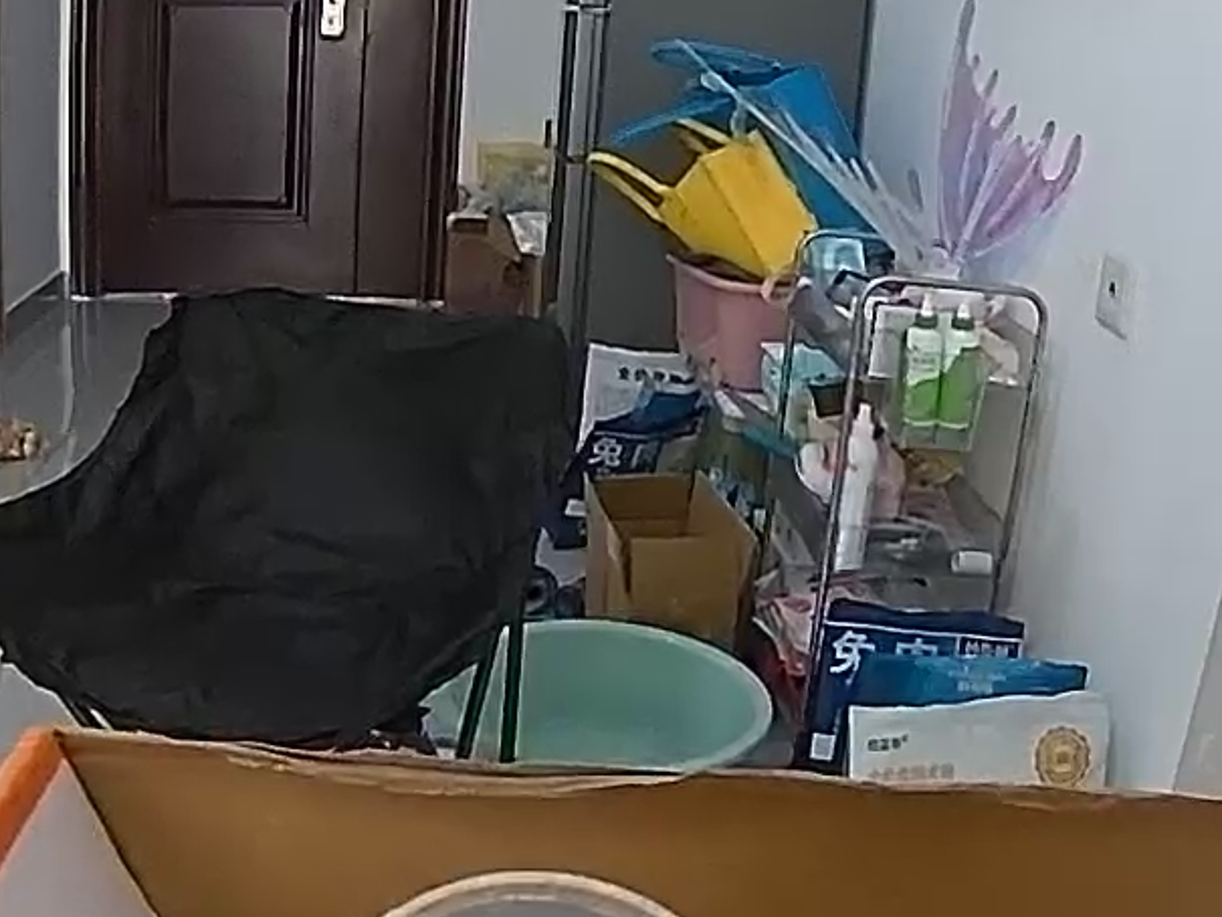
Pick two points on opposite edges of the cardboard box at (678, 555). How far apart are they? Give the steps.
Real size ≈ 22.7 cm
Endpoints: (591, 538), (747, 569)
Size in pixels = √((747 − 591)² + (569 − 538)²) = 159 px
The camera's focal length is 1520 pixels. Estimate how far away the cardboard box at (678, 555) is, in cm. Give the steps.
Distance = focal length × real size ÷ size in pixels = 1520 × 22.7 ÷ 159 = 217.0 cm
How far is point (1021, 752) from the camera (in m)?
1.58
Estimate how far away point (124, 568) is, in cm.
147.1
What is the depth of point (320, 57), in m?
4.22
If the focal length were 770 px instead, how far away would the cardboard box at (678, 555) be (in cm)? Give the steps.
Distance = focal length × real size ÷ size in pixels = 770 × 22.7 ÷ 159 = 109.9 cm
